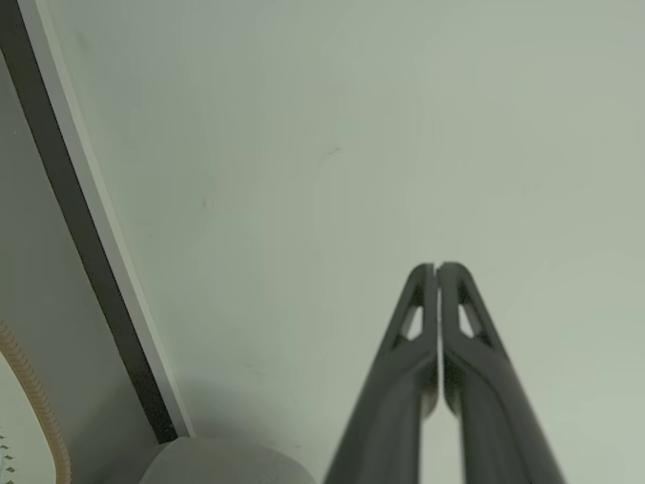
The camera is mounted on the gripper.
how far apart the bare wall @ [578, 114] and the spot at pixel [224, 217]
1) 465 mm 2) 792 mm
1) 465 mm
How much more distant than the bare wall @ [578, 114] is the spot at pixel [506, 301]?
1) 68 mm 2) 32 mm 3) 142 mm 4) 15 mm
3) 142 mm
Depth estimate for the spot at pixel [232, 263], please.
1) 66 mm 2) 317 mm 3) 696 mm 4) 144 mm
3) 696 mm
what is distance between the spot at pixel [232, 263] and the spot at pixel [108, 101]
1) 364 mm 2) 250 mm 3) 171 mm 4) 532 mm
2) 250 mm
Guess how far the spot at pixel [635, 132] is from the lens.
1) 479 mm 2) 223 mm
1) 479 mm
Which one is farther, camera-wise: the spot at pixel [108, 101] or the spot at pixel [185, 339]?
1) the spot at pixel [108, 101] 2) the spot at pixel [185, 339]
2) the spot at pixel [185, 339]
So how far away from us is the spot at pixel [224, 217] in this picture?
1) 659 mm 2) 1234 mm 3) 2311 mm
1) 659 mm
